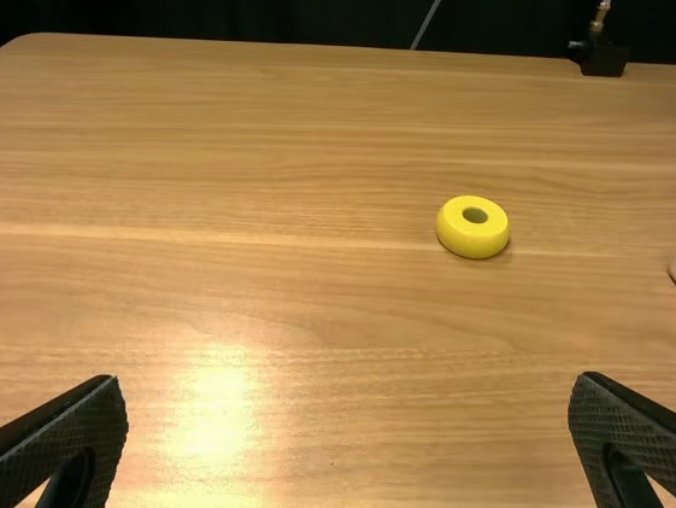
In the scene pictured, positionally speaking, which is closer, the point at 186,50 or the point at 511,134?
the point at 511,134

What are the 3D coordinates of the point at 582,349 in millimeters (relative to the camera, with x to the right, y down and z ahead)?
(134, 52, 257)

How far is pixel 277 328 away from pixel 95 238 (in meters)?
0.144

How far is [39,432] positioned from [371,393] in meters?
0.183

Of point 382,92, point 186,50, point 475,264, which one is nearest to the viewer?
point 475,264

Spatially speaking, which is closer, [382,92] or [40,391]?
[40,391]

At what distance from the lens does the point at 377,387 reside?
0.237 meters

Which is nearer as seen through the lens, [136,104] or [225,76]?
[136,104]

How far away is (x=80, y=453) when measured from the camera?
0.069 m

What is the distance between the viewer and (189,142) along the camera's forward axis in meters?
0.398

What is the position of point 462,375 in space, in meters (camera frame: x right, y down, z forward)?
(0.064, 0.063, 0.243)

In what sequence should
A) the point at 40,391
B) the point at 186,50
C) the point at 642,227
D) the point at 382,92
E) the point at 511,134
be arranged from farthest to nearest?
the point at 186,50, the point at 382,92, the point at 511,134, the point at 642,227, the point at 40,391

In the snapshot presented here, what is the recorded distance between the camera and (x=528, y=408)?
9.09 inches

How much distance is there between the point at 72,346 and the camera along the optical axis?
0.248 meters

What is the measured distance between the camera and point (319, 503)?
19.7cm

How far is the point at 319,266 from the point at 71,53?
438 mm

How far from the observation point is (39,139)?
1.296 ft

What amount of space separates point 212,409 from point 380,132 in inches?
11.23

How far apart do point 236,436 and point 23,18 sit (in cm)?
68.3

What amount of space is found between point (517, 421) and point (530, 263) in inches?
4.57

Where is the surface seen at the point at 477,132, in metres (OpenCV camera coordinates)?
(0.128, -0.112, 0.427)

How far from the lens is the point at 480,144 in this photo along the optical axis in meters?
0.413

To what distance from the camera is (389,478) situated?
0.673 ft
